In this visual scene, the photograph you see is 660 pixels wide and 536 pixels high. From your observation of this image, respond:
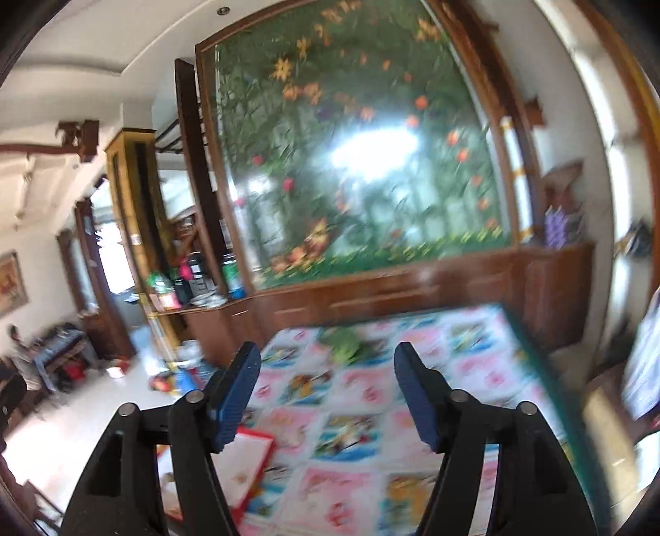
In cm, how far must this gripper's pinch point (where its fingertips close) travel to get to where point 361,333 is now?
68.0

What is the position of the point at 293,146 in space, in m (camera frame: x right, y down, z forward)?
(-0.208, -0.817, 1.403)

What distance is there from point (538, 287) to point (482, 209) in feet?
1.970

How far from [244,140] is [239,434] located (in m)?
1.643

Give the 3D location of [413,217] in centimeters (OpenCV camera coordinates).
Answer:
(50.9, -36.2, 140.5)

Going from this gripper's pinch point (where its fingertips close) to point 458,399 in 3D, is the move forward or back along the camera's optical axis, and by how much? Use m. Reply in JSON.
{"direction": "back", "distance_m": 0.059}

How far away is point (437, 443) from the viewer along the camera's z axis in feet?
0.198

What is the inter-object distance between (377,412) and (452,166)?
4.486 feet

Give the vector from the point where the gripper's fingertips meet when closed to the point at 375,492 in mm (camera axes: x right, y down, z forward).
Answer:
(75, 302, 161)

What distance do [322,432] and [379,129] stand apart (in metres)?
1.462

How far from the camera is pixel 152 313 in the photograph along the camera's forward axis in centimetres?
184.9

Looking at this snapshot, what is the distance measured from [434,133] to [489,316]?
1117 mm

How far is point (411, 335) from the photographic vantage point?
2.322 ft

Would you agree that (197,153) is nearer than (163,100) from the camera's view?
Yes

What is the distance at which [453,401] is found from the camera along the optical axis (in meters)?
0.070

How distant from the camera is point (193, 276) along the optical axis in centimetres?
185.6

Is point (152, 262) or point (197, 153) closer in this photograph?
point (197, 153)

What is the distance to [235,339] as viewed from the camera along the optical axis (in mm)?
1707

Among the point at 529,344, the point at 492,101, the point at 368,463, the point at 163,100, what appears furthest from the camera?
the point at 163,100

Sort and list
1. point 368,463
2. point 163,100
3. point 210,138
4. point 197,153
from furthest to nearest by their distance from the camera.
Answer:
point 163,100, point 197,153, point 210,138, point 368,463

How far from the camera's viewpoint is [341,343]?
66.3 cm

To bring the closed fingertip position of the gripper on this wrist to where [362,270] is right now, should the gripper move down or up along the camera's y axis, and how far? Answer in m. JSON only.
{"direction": "up", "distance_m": 0.089}

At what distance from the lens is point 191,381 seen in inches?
63.60

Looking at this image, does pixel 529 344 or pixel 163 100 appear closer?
pixel 529 344

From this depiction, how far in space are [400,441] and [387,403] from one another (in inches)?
4.34

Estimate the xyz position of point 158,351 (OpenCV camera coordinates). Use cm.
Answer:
(-170.6, 72.8, 207.9)

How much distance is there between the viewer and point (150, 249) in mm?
1856
